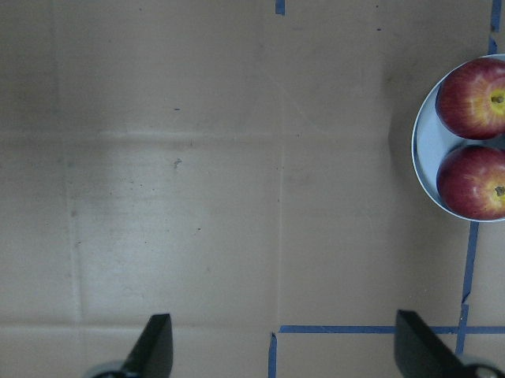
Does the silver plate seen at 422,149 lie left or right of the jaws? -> Right
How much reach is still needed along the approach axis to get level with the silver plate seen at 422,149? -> ~0.255m
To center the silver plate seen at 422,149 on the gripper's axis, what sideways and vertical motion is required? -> Right 0.172m, up 0.077m
